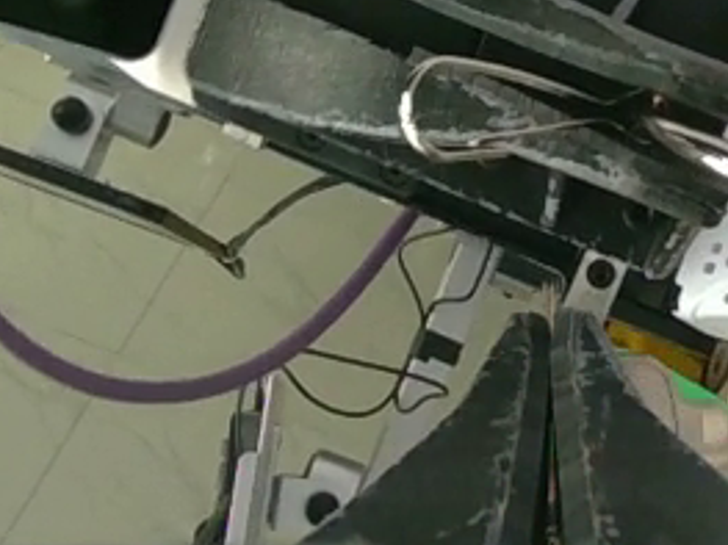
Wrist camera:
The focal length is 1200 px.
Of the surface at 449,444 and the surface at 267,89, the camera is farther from the surface at 267,89.
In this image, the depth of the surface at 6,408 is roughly 296.9 centimetres.
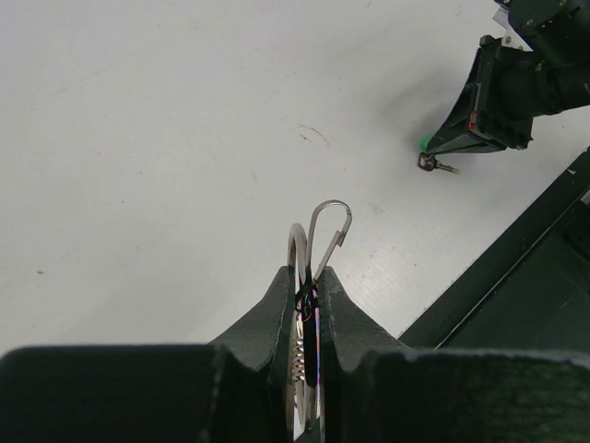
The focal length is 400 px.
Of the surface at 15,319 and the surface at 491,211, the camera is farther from the surface at 491,211.
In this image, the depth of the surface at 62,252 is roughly 40.0 centimetres.
